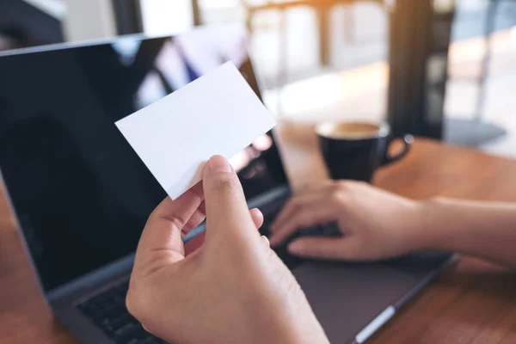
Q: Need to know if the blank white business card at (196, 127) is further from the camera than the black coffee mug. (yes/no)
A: No.
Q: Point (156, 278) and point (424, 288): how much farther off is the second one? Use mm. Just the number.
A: 127
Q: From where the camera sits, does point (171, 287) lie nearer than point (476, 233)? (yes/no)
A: Yes.
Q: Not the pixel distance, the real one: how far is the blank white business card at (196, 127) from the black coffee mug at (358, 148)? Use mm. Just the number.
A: 274
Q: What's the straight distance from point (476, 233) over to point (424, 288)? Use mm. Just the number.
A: 77
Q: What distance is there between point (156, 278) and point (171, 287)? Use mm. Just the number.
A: 14
